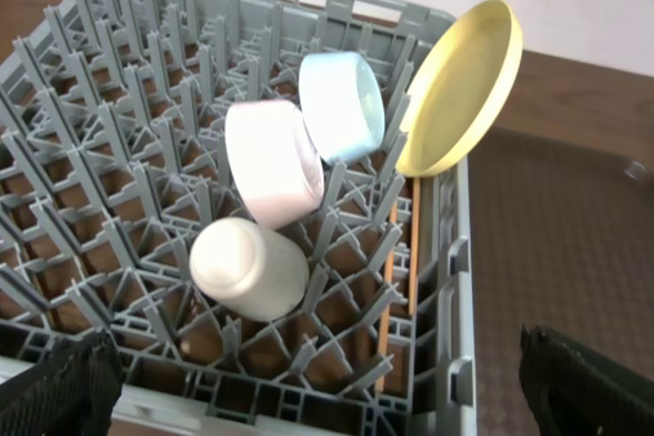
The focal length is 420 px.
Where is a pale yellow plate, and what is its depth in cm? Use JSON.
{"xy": [463, 79], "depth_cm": 43.1}
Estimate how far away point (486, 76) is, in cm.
38.2
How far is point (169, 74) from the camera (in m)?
0.51
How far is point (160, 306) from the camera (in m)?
0.34
